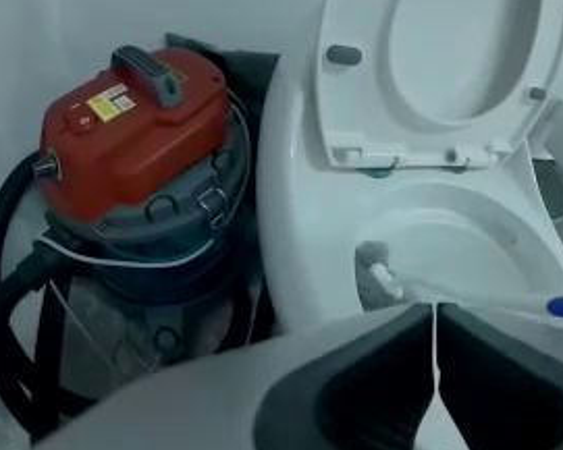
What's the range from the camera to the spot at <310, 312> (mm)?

307 mm

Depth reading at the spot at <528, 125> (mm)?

369 mm

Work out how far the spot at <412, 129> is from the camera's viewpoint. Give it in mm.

371 mm

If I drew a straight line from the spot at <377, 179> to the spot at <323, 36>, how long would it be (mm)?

205 mm

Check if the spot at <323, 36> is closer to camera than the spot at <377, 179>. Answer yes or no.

yes

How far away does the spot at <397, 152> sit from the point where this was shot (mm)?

384 mm

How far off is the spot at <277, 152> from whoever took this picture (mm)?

357 mm

